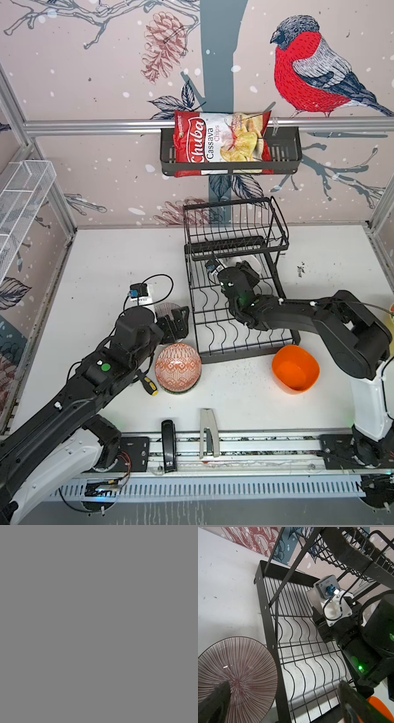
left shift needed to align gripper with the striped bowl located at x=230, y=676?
yes

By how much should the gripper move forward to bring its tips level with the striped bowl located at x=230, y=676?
68mm

